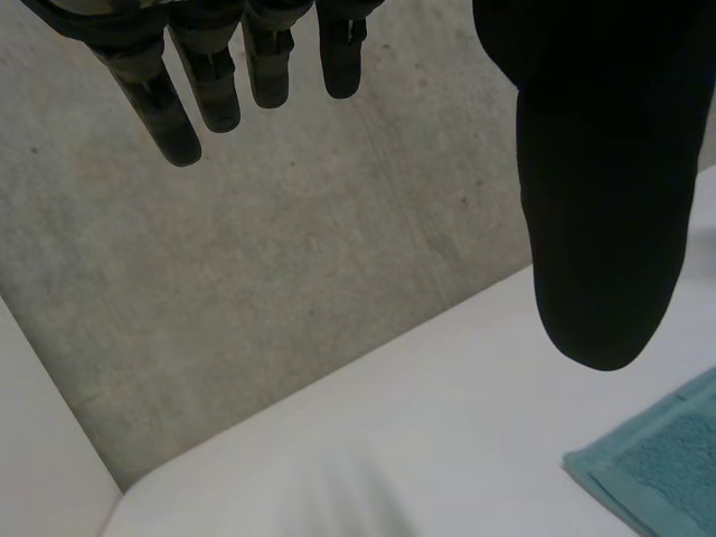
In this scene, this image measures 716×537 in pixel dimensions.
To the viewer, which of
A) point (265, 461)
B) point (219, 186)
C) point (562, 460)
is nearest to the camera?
point (562, 460)

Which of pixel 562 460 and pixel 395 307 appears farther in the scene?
pixel 395 307

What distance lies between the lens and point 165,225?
0.623 metres

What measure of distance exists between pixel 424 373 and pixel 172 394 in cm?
36.9

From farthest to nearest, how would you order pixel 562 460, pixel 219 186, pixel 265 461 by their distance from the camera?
1. pixel 219 186
2. pixel 265 461
3. pixel 562 460

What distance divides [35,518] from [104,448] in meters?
0.176

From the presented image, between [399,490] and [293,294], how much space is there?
1.176ft

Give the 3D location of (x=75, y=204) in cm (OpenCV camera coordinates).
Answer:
(-38.7, -9.3, 59.4)

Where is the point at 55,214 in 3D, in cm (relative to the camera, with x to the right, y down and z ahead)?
(-41.1, -7.9, 58.9)

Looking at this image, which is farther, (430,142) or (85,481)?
(430,142)

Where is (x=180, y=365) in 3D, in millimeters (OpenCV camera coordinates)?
(-261, 136, 641)

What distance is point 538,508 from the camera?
30.4cm

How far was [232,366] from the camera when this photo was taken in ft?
2.160

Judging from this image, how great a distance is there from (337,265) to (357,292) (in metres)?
0.054

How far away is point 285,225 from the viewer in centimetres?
66.4

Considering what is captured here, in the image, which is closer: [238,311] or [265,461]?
[265,461]

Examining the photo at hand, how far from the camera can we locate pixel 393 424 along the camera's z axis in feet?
1.571

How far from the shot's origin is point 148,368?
0.630 metres

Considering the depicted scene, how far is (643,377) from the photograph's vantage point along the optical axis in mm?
378

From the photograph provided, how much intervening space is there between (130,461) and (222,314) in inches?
9.75

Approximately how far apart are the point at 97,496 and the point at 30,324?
24.5 cm

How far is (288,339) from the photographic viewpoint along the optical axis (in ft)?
2.218

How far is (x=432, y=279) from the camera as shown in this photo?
72.6 cm
